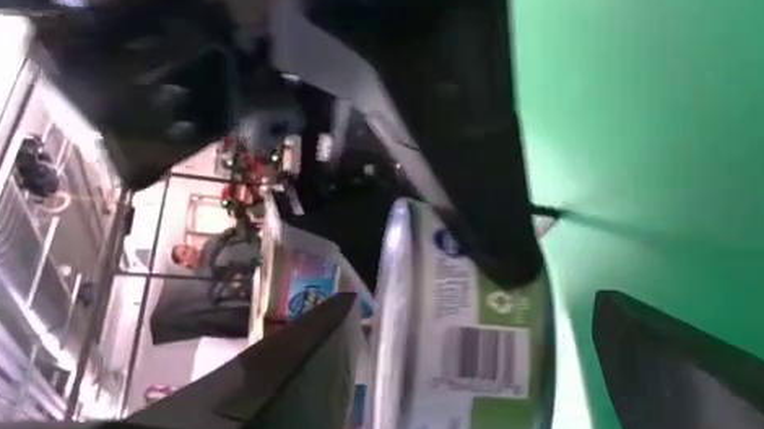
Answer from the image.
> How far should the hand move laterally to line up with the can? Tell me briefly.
Maybe 0.005 meters left.
